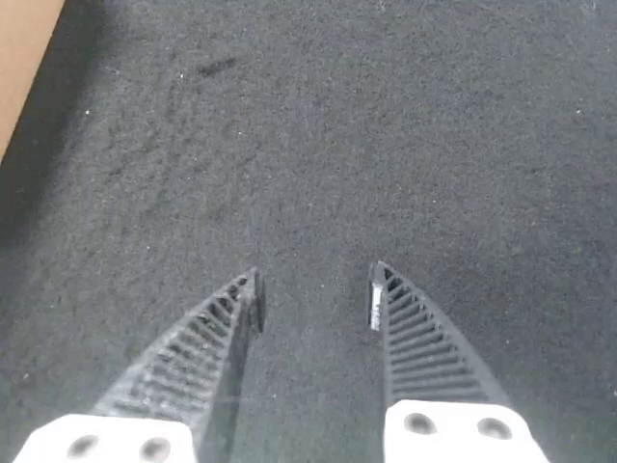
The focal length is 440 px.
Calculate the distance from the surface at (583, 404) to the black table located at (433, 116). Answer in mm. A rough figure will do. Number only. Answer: 131
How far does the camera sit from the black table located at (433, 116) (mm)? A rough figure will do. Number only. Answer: 199
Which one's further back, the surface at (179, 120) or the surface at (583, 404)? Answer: surface at (179, 120)
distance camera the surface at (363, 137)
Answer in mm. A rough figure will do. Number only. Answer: 198
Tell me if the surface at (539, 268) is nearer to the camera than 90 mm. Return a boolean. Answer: False
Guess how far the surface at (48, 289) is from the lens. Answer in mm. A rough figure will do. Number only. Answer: 190
